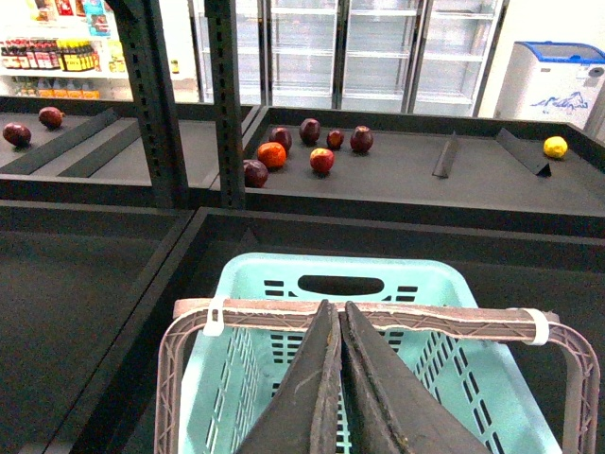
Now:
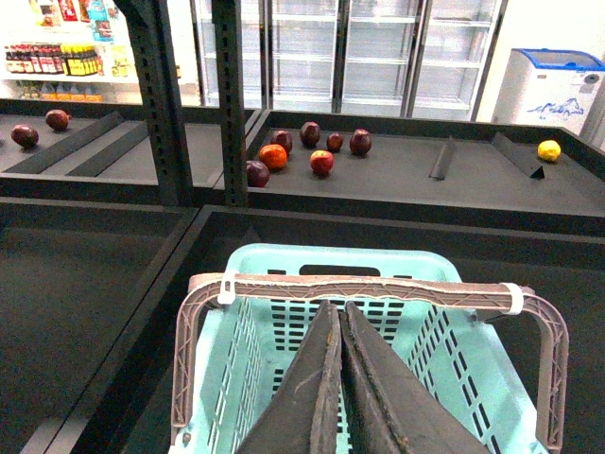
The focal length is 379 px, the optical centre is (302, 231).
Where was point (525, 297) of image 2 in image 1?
[550, 326]
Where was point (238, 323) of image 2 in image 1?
[232, 341]
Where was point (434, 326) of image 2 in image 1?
[441, 341]
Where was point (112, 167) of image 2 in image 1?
[106, 167]
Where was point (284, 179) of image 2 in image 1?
[282, 178]
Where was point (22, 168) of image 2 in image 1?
[13, 169]
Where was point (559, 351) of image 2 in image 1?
[588, 386]
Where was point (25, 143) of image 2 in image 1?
[17, 142]
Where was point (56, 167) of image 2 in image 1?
[47, 168]
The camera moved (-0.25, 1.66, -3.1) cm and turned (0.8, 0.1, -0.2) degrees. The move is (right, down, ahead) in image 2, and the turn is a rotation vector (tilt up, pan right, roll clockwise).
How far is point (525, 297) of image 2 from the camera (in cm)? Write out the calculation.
Match in image 1: (550, 326)
Lens distortion: small
Corrected for the turn = (550, 326) rotated by (-0.8, -0.1, 0.2) degrees = (550, 332)
Parallax in y = 332 − 297 = 35 px
Pixels from centre = 332 − 231 = 101 px
Depth = (focal length × move down − pixels from centre × move ahead) ÷ parallax = (379 × 1.66 − 101 × (-3.1)) ÷ 35 = (629.14 − (-313.1)) ÷ 35 = 942.24 ÷ 35 = 26.9 cm
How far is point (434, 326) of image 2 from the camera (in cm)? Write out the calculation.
Match in image 1: (441, 341)
Lens distortion: small
Corrected for the turn = (441, 341) rotated by (-0.8, -0.1, 0.2) degrees = (440, 347)
Parallax in y = 347 − 326 = 21 px
Pixels from centre = 347 − 231 = 116 px
Depth = (focal length × move down − pixels from centre × move ahead) ÷ parallax = (379 × 1.66 − 116 × (-3.1)) ÷ 21 = (629.14 − (-359.6)) ÷ 21 = 988.74 ÷ 21 = 47.1 cm
